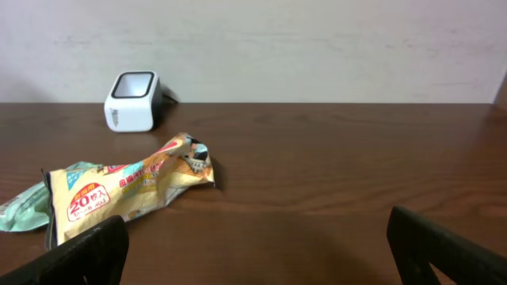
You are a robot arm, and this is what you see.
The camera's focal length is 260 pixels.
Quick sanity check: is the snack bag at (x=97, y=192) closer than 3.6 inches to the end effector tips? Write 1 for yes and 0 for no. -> 0
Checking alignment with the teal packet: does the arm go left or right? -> Left.
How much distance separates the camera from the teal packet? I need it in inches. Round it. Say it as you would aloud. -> Eleven inches.
